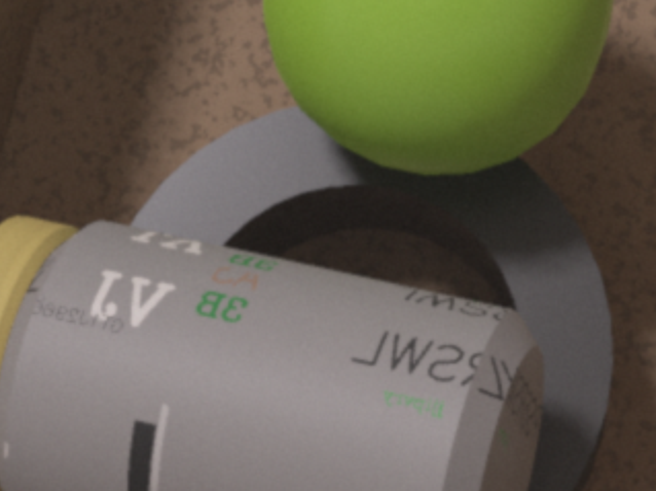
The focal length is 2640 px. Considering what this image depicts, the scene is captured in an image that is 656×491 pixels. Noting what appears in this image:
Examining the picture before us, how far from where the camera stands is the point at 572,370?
580mm

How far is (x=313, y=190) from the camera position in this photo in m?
0.593

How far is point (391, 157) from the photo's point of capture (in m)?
0.553

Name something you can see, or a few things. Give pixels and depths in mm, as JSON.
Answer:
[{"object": "jar", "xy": [237, 416], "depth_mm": 512}]

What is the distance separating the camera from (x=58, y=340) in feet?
1.715

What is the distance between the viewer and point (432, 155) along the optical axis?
0.548 meters

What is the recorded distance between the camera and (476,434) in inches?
19.85

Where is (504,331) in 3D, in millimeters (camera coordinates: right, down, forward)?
(35, 17, 520)

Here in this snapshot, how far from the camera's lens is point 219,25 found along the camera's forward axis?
0.653 meters

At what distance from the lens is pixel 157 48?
653 mm
